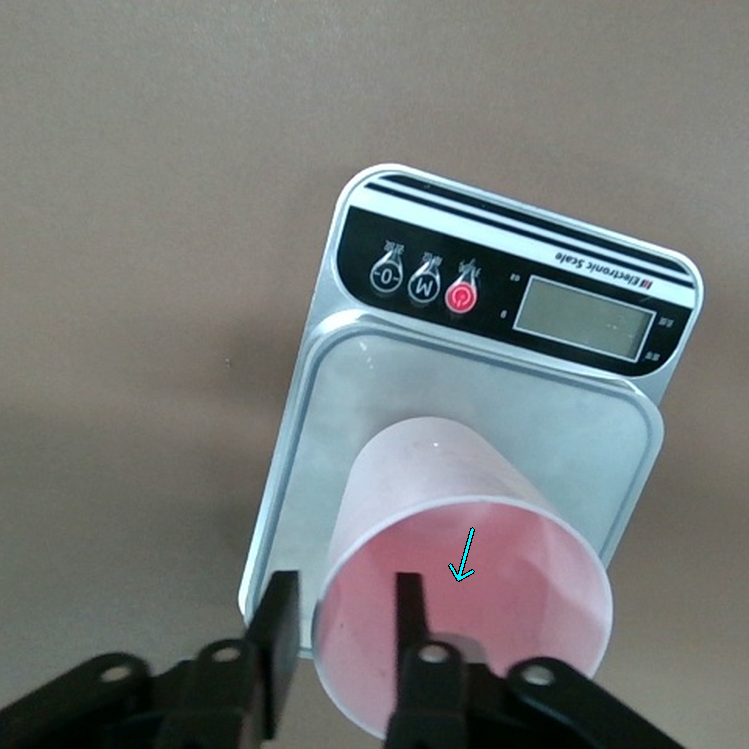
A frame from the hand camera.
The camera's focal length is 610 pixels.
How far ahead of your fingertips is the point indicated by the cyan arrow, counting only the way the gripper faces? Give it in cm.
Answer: 5.5 cm.
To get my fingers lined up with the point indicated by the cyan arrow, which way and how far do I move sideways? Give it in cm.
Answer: Right by 3.7 cm.
